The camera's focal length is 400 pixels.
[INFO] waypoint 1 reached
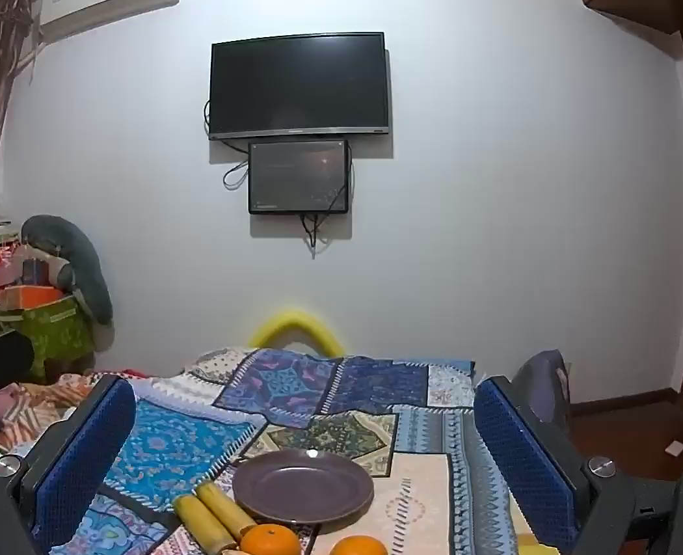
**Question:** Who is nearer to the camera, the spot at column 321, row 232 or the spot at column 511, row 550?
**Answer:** The spot at column 511, row 550 is closer to the camera.

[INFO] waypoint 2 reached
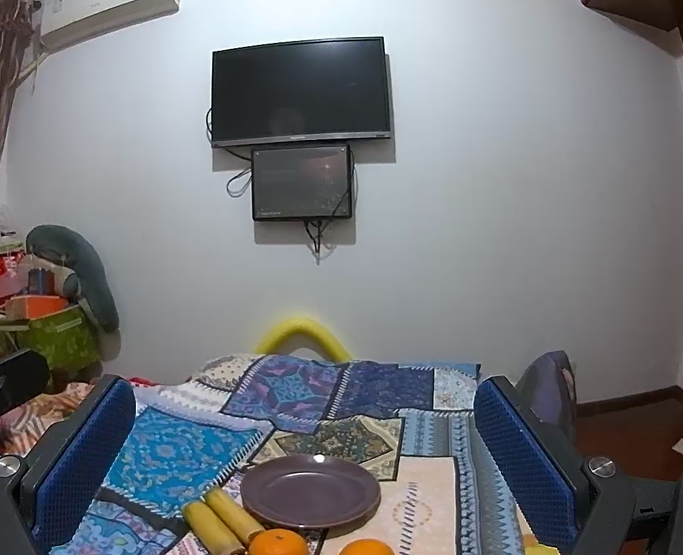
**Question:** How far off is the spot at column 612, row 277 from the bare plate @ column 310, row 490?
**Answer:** roughly 5.6 feet

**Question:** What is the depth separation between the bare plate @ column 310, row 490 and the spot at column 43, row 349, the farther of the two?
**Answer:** The spot at column 43, row 349 is 2.6 feet farther back.

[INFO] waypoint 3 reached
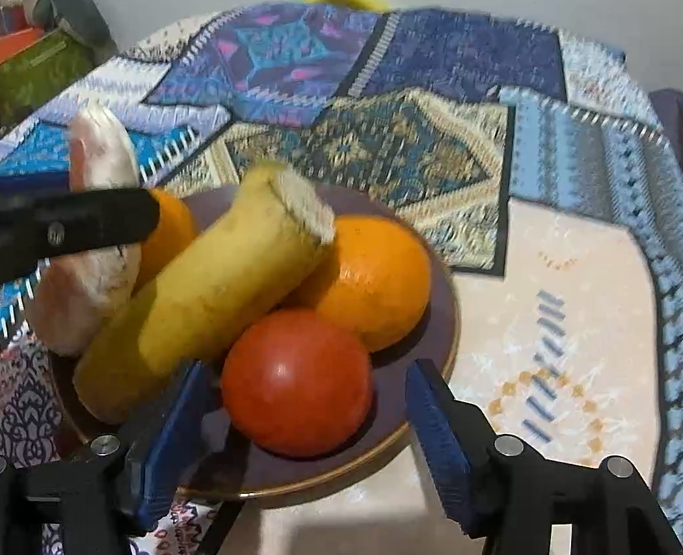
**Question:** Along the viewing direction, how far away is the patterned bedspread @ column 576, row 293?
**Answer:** Approximately 0.6 feet.

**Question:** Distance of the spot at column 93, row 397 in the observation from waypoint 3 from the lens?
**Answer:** I'd estimate 0.4 feet.

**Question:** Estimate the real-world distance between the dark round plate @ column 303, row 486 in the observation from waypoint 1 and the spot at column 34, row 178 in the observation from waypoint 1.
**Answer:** 6.9 feet

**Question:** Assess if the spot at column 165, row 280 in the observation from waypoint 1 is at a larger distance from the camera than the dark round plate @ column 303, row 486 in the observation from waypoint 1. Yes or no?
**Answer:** Yes.

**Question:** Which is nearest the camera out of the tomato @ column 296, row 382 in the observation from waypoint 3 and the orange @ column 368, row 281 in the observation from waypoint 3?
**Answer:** Going with the tomato.

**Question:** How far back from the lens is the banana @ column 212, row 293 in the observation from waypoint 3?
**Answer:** Close to 0.4 feet.

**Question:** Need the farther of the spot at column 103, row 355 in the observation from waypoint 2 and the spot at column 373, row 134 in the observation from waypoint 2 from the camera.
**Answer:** The spot at column 103, row 355 in the observation from waypoint 2, I'd say.

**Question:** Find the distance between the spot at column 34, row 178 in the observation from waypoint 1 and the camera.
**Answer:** 5.4 feet, roughly.

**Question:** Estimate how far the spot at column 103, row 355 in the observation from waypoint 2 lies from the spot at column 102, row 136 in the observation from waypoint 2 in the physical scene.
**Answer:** Best guess: 3.6 feet.

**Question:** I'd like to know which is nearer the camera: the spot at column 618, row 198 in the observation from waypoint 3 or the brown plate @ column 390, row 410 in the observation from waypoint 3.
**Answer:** The brown plate @ column 390, row 410 in the observation from waypoint 3 is in front.

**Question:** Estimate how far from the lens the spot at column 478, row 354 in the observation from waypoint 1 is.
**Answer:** About 5.5 feet.

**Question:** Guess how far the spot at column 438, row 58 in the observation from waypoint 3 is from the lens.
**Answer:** Approximately 1.2 feet.

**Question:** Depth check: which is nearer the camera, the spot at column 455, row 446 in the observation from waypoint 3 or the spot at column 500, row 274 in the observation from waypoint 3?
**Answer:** The spot at column 455, row 446 in the observation from waypoint 3 is in front.

